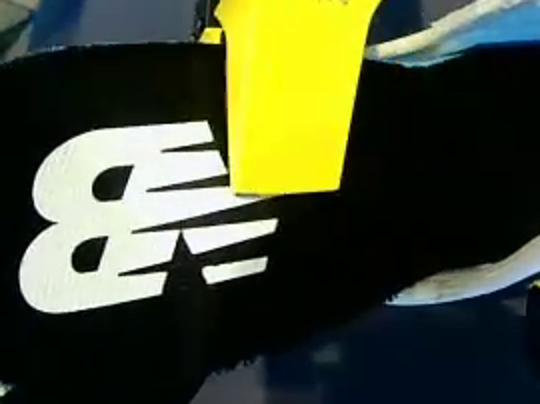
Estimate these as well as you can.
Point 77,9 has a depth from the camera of 30.6 cm.
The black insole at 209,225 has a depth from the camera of 7.1 cm.
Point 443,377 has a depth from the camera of 17.4 cm.
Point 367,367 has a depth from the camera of 18.7 cm.
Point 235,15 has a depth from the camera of 6.2 cm.
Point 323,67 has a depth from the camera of 6.3 cm.
